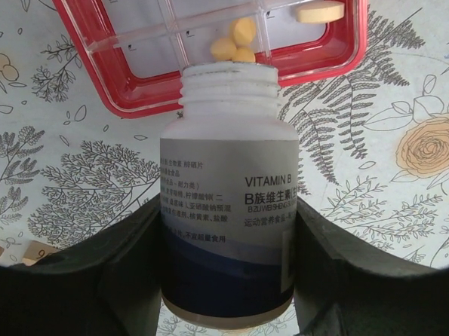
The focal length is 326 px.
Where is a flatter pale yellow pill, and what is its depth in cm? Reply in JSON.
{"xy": [318, 11], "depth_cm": 12.5}
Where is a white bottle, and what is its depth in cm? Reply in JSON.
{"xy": [228, 147], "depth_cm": 9.6}
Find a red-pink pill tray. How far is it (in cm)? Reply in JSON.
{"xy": [319, 63], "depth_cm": 13.8}
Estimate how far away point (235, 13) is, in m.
0.133
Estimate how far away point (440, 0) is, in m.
0.136
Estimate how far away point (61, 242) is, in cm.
22.4
